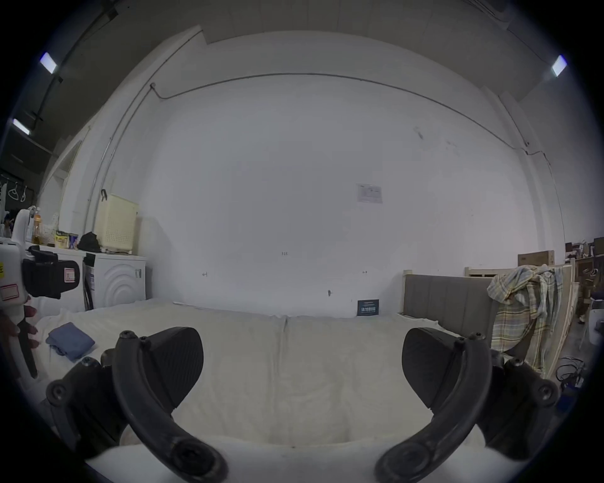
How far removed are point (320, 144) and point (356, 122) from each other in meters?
0.491

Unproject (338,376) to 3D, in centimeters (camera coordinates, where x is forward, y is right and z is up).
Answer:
(47.2, 12.0, -44.3)

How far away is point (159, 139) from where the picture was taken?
149.6 cm

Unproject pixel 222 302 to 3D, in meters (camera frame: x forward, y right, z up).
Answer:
(1.264, -0.619, -0.475)

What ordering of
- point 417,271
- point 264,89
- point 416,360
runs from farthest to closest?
point 264,89 → point 417,271 → point 416,360

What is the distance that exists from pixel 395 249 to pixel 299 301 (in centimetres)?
85.5

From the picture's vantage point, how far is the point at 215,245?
52.24 inches

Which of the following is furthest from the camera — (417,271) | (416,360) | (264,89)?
(264,89)

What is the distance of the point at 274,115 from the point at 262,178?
0.746 meters

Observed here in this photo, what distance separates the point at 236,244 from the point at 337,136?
4.242 ft

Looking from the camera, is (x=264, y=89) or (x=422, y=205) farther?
(x=264, y=89)

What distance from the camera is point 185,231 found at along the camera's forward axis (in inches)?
52.92

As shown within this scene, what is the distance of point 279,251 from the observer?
131.9 centimetres

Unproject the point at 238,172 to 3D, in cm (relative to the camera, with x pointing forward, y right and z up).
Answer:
(140.8, -54.8, 59.4)

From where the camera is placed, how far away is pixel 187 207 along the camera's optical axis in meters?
1.372

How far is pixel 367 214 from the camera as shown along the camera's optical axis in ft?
4.440

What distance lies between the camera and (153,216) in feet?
4.488

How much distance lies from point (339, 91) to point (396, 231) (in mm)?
1671

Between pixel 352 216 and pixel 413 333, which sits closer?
pixel 413 333

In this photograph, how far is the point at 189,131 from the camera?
4.888 feet

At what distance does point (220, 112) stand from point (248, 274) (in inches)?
69.55

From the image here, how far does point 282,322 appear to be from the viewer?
103.9 centimetres

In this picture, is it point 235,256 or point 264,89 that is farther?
point 264,89
